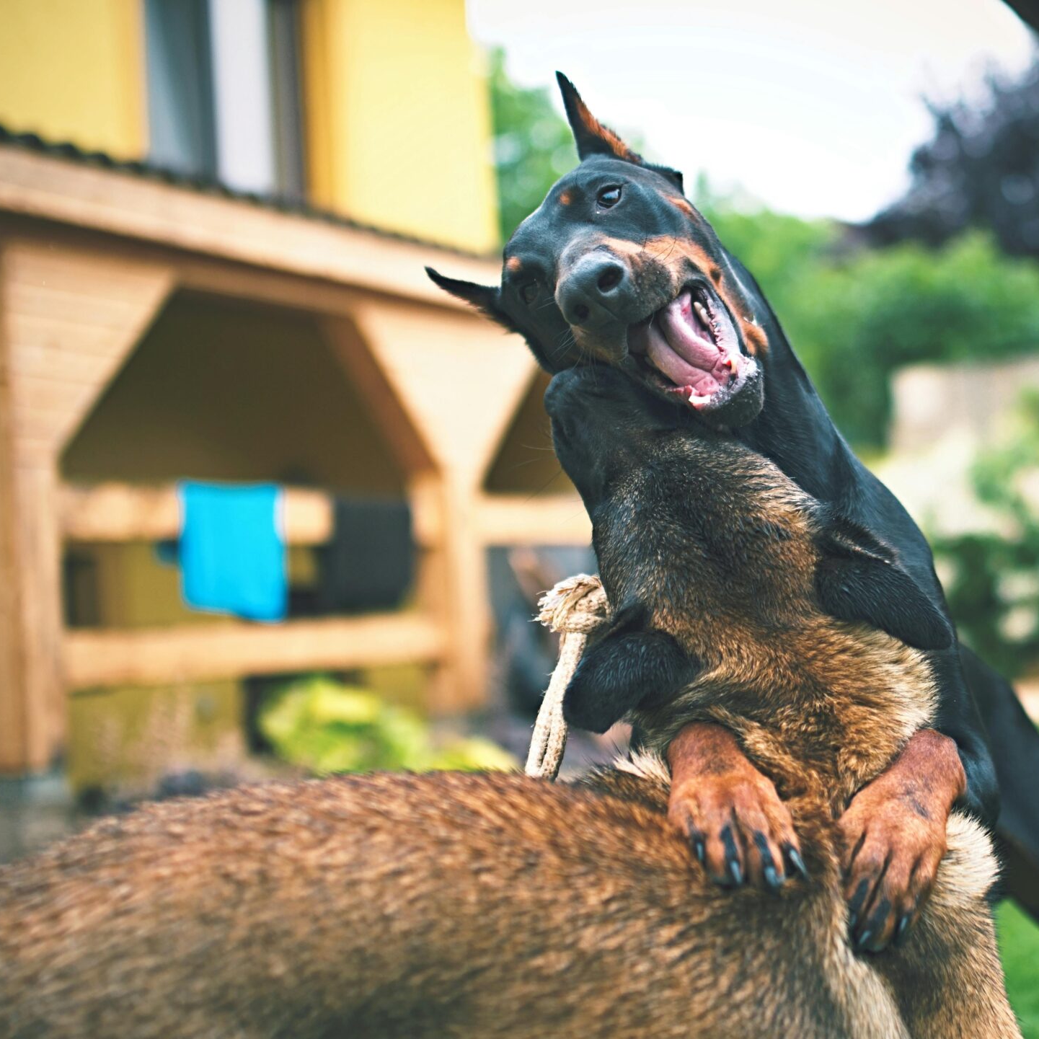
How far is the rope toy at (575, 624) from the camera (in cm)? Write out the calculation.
Edges: (571, 576), (553, 779)
True span ≈ 30.8 cm
Span in the image = √((571 - 553)² + (779 - 576)²) = 204 px
Focal length ≈ 1370 px
Distance from the camera = focal length × true span / span in the image = 1370 × 30.8 / 204 = 206.8 cm
